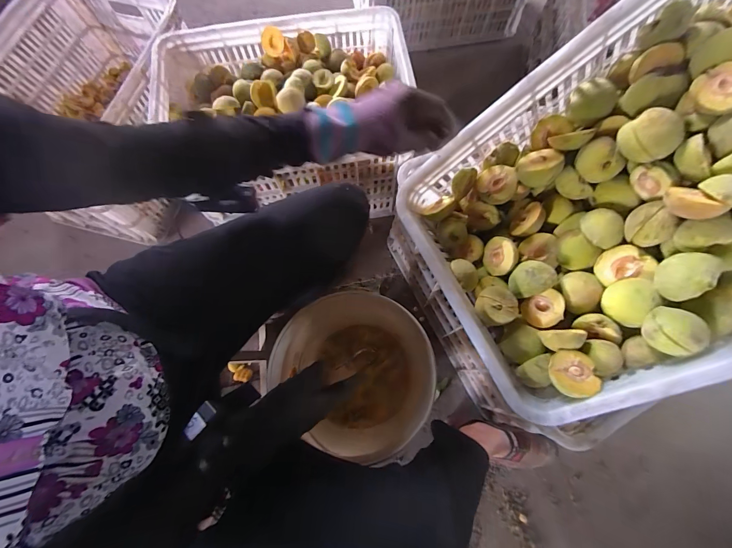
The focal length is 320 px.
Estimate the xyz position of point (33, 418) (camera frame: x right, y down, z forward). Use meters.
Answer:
(-0.241, 0.105, 0.230)

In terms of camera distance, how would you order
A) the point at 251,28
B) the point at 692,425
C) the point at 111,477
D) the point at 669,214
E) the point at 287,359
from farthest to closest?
1. the point at 692,425
2. the point at 251,28
3. the point at 287,359
4. the point at 669,214
5. the point at 111,477

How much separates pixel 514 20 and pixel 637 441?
130.8 centimetres

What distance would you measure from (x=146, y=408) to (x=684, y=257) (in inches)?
22.87

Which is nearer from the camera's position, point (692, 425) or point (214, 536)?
point (214, 536)

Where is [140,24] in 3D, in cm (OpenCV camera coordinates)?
(-58.5, -64.7, 82.1)

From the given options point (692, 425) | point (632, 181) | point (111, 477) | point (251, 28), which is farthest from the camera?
point (692, 425)

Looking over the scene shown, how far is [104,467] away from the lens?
28.6 cm

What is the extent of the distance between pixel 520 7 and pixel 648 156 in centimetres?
103.0

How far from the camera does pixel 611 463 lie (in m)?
0.73

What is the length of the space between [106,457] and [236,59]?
819mm

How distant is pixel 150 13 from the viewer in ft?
2.58

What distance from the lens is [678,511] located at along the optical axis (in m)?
0.71

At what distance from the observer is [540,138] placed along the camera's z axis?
1.451 ft

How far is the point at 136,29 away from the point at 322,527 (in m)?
1.18

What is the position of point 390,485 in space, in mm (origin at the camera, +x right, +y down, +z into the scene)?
(27, 240, 360)

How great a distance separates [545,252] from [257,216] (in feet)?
1.33

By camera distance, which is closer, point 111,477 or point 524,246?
point 111,477

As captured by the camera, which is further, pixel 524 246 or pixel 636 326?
pixel 524 246

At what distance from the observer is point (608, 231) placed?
15.28 inches

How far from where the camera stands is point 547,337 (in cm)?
39.2

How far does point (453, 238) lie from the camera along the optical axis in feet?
1.58

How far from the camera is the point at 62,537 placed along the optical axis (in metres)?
0.29
